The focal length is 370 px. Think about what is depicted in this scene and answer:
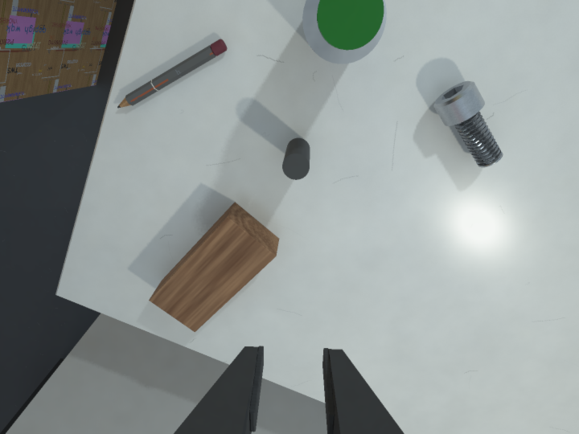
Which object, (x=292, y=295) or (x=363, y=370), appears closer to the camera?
(x=292, y=295)

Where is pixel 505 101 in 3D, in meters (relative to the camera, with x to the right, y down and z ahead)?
(0.169, -0.090, 0.291)

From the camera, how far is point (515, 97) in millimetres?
290

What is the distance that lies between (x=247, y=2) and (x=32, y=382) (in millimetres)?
1820

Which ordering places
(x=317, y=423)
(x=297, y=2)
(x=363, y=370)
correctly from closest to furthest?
(x=297, y=2)
(x=363, y=370)
(x=317, y=423)

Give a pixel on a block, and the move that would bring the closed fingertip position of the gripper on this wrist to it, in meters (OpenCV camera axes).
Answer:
[215,268], offset (-0.067, 0.003, 0.216)

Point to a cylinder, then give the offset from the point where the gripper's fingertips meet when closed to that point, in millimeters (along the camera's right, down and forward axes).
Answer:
[297,159], offset (4, -85, 153)

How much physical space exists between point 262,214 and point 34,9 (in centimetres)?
67.1

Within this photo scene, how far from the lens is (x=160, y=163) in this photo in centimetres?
32.9

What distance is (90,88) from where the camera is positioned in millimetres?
1018

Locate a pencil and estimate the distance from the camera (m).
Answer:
(174,73), 0.288 m

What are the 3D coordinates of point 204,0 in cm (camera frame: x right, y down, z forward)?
(-6.3, -16.0, 27.4)

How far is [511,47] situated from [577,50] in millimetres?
48

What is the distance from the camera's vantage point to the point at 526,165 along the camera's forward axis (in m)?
0.311

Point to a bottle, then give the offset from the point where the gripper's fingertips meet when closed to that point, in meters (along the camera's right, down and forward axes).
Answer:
(343,28), offset (0.024, -0.130, 0.055)

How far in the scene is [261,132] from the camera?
31.2 centimetres

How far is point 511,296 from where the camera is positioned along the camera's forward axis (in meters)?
0.366

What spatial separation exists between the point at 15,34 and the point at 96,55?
0.295 metres

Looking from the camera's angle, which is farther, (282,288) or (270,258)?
(282,288)

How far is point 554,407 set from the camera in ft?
1.394

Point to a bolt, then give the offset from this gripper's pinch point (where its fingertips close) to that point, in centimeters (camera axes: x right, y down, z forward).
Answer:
(469,121), offset (13.3, -11.4, 16.1)

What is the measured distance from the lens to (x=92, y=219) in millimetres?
357
